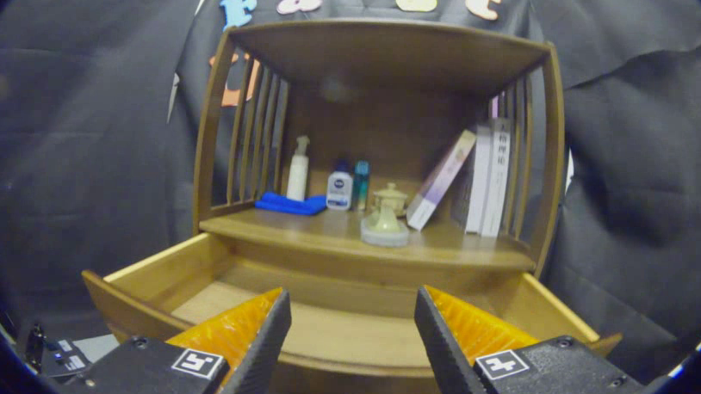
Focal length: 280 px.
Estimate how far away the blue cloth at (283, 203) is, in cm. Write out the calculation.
Actual size ~ 15.7 cm
Opposite edges: (257, 202), (325, 205)
Size in pixels = sqrt((325 - 257)**2 + (205 - 202)**2) = 68 px
Distance from the camera = focal length * actual size / size in pixels = 280 * 15.7 / 68 = 64.6 cm
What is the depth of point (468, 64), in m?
0.445
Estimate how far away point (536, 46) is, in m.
0.311
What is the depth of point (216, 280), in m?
0.417
